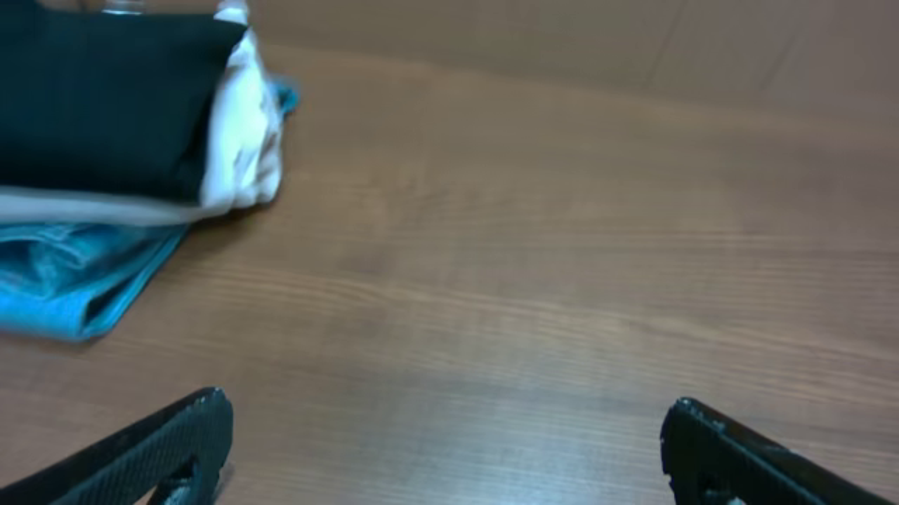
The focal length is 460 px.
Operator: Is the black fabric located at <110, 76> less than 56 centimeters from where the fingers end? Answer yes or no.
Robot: yes
